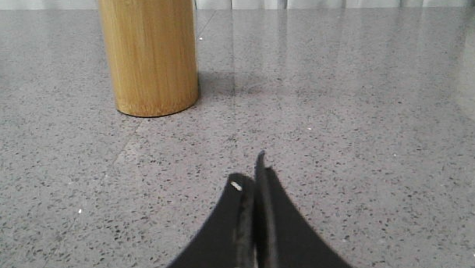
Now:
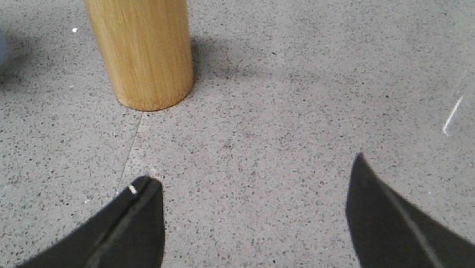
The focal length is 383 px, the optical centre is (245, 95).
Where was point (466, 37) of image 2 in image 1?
[471, 65]
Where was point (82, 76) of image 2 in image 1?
[85, 98]
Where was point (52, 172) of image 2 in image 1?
[38, 162]
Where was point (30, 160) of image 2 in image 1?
[17, 154]
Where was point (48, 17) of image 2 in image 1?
[62, 64]
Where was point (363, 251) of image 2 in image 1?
on the gripper
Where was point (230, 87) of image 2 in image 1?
[235, 100]
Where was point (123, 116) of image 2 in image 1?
[122, 121]
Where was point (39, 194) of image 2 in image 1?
[18, 178]
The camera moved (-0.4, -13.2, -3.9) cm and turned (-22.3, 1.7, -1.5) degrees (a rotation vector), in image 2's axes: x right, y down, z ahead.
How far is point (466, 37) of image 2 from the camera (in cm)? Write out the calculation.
Match in image 1: (471, 65)
Lens distortion: small
Corrected for the turn = (471, 65) rotated by (22.3, -1.7, 1.5) degrees = (483, -89)
Parallax in y = -89 - 37 = -126 px
Pixels from centre = -89 - 95 = -184 px
Depth = (focal length * move down - pixels from centre * move ahead) / parallax = (383 * (-13.2) - (-184) * (-3.9)) / (-126) = (-5055.6 - 717.6) / (-126) = -5773.2 / (-126) = 45.8 cm
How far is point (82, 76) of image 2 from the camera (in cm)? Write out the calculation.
Match in image 1: (85, 98)
Lens distortion: small
Corrected for the turn = (85, 98) rotated by (22.3, -1.7, 1.5) degrees = (60, -65)
Parallax in y = -65 - 76 = -141 px
Pixels from centre = -65 - 95 = -160 px
Depth = (focal length * move down - pixels from centre * move ahead) / parallax = (383 * (-13.2) - (-160) * (-3.9)) / (-141) = (-5055.6 - 624) / (-141) = -5679.6 / (-141) = 40.3 cm
